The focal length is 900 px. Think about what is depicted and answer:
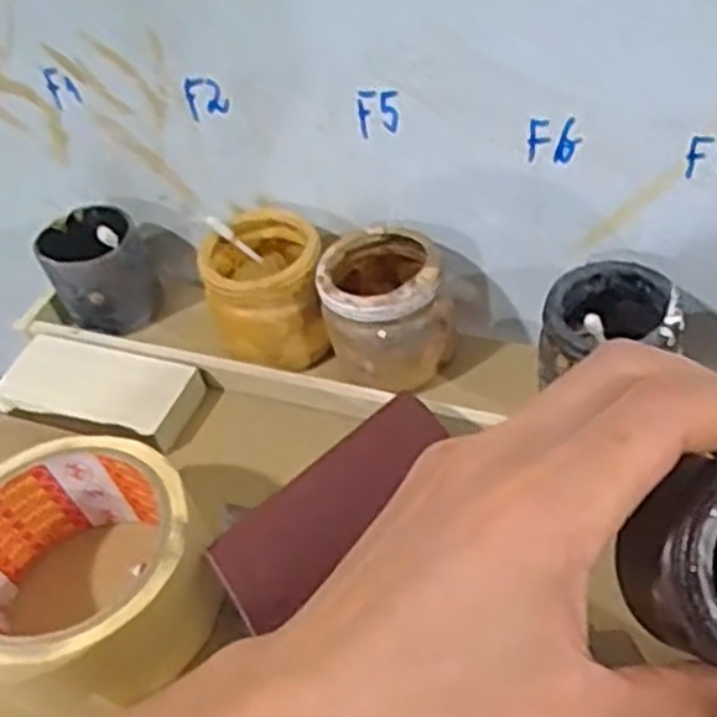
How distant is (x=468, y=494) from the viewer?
0.701ft

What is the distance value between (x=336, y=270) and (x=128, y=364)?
10.8 centimetres

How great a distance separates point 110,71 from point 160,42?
35mm

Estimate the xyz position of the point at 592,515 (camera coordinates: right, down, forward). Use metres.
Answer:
(0.054, 0.036, 0.200)

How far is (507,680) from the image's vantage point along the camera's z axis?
19.8cm

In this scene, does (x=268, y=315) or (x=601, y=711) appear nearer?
(x=601, y=711)

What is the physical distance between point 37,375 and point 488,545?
0.969 ft

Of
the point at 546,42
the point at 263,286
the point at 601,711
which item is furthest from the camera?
the point at 263,286

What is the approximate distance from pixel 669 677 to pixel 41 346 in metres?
0.340

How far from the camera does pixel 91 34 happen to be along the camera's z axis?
42.1 cm

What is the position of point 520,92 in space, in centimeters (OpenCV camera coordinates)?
(6.3, -10.2, 35.7)

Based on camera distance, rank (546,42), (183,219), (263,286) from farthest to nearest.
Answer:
(183,219)
(263,286)
(546,42)

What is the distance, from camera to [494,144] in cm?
37.6

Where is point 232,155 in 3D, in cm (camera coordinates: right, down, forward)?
(-5.8, -9.4, 44.2)

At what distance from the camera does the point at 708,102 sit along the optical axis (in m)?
0.329

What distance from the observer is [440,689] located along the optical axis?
0.200 meters

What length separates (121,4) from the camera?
0.404 m

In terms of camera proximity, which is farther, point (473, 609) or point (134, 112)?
point (134, 112)

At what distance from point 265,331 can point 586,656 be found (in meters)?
0.242

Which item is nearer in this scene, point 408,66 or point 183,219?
point 408,66

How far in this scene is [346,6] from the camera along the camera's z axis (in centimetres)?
36.3

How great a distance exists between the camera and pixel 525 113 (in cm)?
36.2

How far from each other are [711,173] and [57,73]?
0.972 feet
